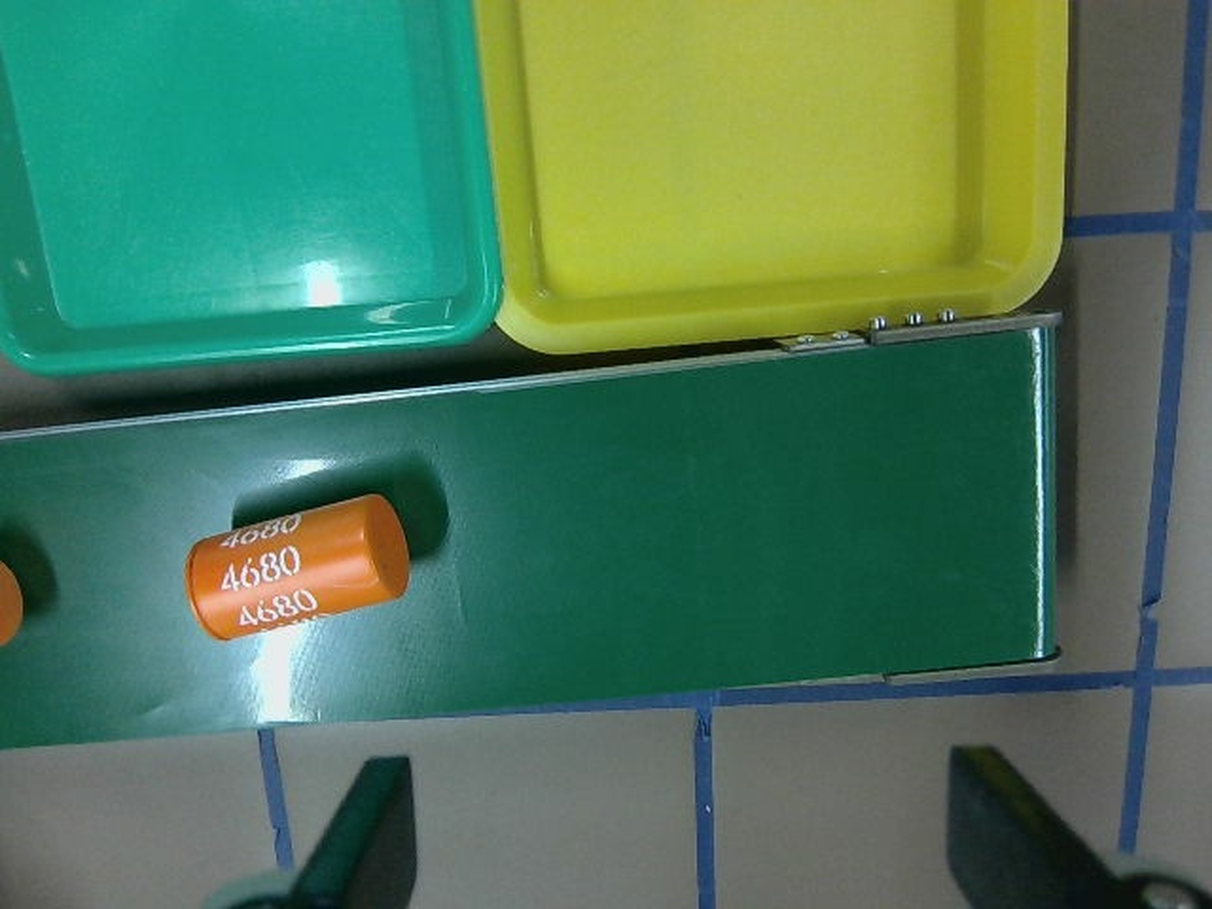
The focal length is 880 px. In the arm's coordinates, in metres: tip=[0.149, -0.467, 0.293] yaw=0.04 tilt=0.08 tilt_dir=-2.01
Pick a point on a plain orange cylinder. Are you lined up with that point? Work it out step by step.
Plain orange cylinder: at (330, 559)
Where the gripper would land: (658, 500)
Offset right in the image: about -0.136 m
Offset up in the image: about -0.017 m
Image right, in the arm's axes = (cos(yaw), sin(yaw)) = (cos(0.04), sin(0.04)) = (0.999, 0.040)
Image up, in the arm's axes = (-sin(yaw), cos(yaw)) = (-0.040, 0.999)
Move = offset right * image right + offset up * image up = -0.136 * (0.999, 0.040) + (-0.017) * (-0.040, 0.999) = (-0.135, -0.022) m
Goal = tip + move = (0.149, -0.467) + (-0.135, -0.022) = (0.014, -0.489) m
Length of the move = sqrt((-0.135)^2 + (-0.022)^2) = 0.137 m
Lined up (within 0.02 m)? 0.137 >= 0.02, so no
